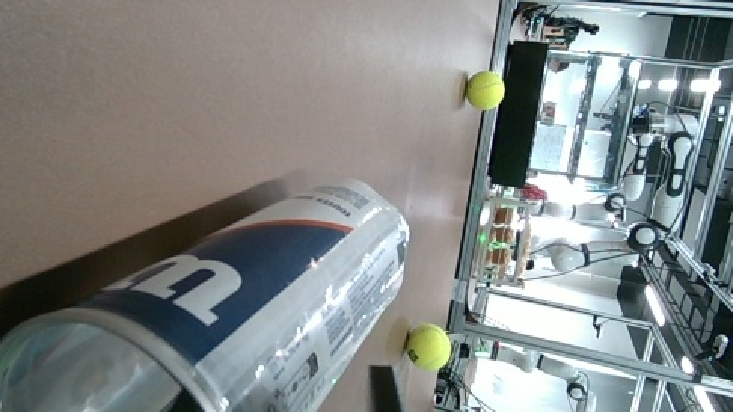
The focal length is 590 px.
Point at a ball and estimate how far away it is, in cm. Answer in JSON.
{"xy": [429, 344], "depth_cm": 86.4}
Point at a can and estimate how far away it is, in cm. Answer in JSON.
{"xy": [248, 322], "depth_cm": 15.8}
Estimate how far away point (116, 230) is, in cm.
19.1
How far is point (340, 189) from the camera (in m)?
0.279
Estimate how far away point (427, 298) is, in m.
1.034
